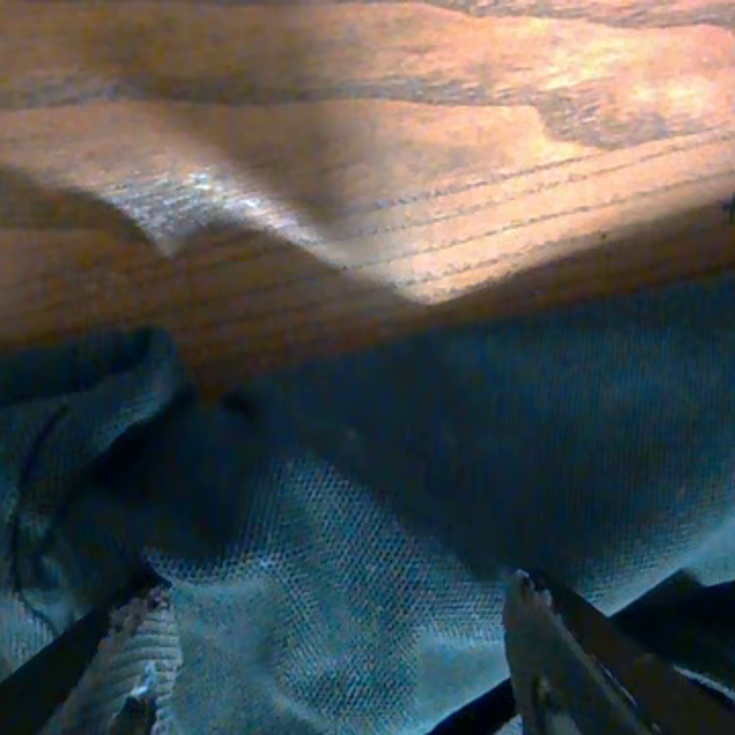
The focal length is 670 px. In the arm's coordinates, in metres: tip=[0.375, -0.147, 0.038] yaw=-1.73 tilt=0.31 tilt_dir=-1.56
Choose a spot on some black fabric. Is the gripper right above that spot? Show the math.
Black fabric: at (699, 446)
Going straight down, the gripper lands at: (325, 574)
Gap right in the picture ~ 0.075 m
Gap up in the picture ~ 0.006 m
Picture right, in the arm's axes = (cos(yaw), sin(yaw)) = (cos(-1.73), sin(-1.73)) = (-0.159, -0.987)
Picture up, in the arm's axes = (-sin(yaw), cos(yaw)) = (0.987, -0.159)
Move = gap right * picture right + gap up * picture up = 0.075 * (-0.159, -0.987) + 0.006 * (0.987, -0.159) = (-0.006, -0.075) m
Goal = tip + move = (0.375, -0.147) + (-0.006, -0.075) = (0.369, -0.222) m
Distance to move = sqrt((-0.006)**2 + (-0.075)**2) = 0.075 m
Lined up (within 0.02 m)? 0.075 >= 0.02, so no
